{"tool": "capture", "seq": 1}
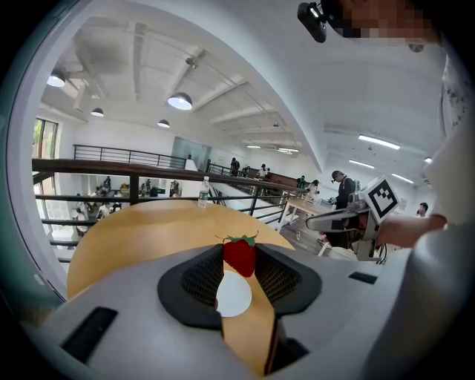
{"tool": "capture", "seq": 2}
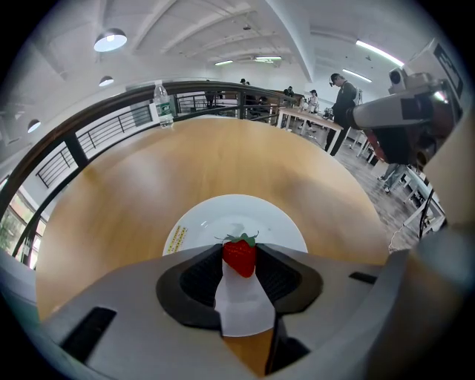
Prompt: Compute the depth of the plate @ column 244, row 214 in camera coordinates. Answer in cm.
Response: About 14 cm

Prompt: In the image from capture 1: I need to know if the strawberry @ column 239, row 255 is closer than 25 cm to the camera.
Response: Yes

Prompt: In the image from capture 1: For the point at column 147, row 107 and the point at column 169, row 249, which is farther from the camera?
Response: The point at column 147, row 107

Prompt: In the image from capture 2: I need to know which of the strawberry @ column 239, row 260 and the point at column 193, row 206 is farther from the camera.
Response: The point at column 193, row 206

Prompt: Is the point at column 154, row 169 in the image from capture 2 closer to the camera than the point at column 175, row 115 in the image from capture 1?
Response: Yes

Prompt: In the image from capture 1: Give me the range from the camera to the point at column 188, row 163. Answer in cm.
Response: About 562 cm

